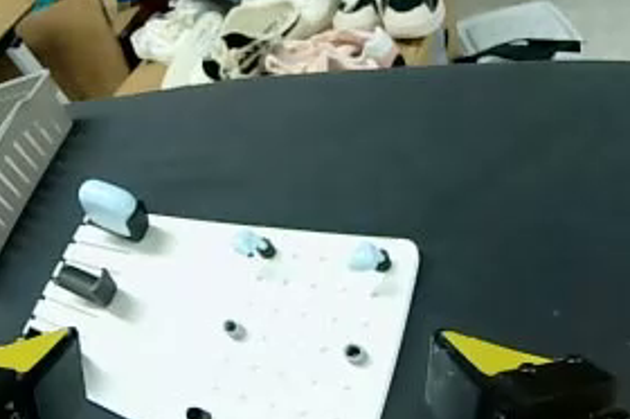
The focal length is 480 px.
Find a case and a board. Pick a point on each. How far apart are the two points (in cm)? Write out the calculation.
Case: pixel (109, 208), depth: about 34.3 cm
Board: pixel (248, 366), depth: about 26.9 cm
Offset in the image plane: about 13.8 cm
Depth offset = 34.3 - 26.9 = 7.4 cm
Distance = sqrt(offset in the image plane^2 + depth offset^2) = sqrt(13.8^2 + 7.4^2) = 15.7 cm
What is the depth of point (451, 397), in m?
0.09
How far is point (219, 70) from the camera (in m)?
0.88
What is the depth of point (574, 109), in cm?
29.8
